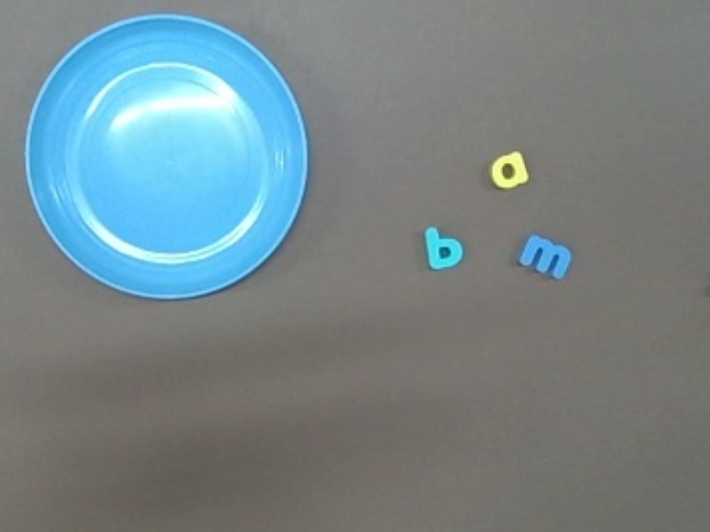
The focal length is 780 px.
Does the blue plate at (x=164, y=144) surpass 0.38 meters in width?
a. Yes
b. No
b
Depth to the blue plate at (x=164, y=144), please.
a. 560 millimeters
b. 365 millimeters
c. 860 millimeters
a
